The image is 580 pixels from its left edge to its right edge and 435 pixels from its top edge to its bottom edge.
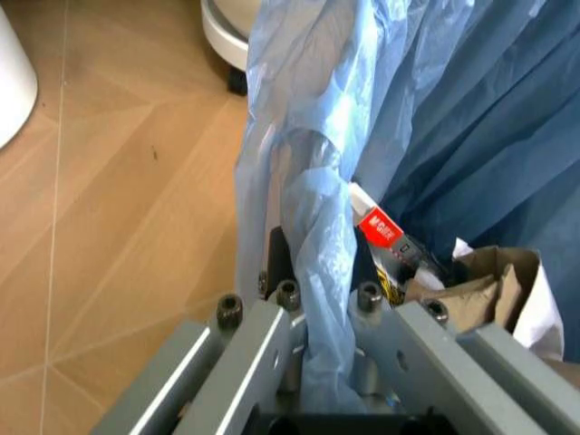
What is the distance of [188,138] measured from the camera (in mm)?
648

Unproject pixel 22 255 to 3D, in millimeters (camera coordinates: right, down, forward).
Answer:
(-463, 48, 507)

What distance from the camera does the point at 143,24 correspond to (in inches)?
31.62

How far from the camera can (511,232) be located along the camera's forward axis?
0.685 ft

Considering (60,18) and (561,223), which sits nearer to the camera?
(561,223)

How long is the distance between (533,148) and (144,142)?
65.2 centimetres

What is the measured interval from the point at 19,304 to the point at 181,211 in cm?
27.5

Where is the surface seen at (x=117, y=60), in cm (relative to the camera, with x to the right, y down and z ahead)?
(-42.9, -29.9, 73.4)

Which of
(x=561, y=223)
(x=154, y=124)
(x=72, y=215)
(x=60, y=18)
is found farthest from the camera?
(x=60, y=18)

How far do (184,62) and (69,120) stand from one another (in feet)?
0.92

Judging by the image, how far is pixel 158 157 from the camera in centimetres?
61.9

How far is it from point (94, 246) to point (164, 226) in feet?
0.40

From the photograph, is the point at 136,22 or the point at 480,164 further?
the point at 136,22

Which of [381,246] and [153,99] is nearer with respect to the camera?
[381,246]

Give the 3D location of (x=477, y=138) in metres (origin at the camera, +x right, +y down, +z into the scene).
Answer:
(0.132, -0.042, 0.203)

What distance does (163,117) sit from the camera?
0.67 metres

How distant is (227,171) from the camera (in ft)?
2.03

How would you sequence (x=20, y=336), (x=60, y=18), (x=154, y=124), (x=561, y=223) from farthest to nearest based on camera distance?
(x=60, y=18), (x=154, y=124), (x=20, y=336), (x=561, y=223)

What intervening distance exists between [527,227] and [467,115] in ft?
0.24

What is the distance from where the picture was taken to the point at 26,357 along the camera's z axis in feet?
1.45

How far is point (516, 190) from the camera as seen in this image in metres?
0.20

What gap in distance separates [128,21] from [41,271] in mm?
565

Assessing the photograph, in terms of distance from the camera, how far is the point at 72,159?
0.60 m
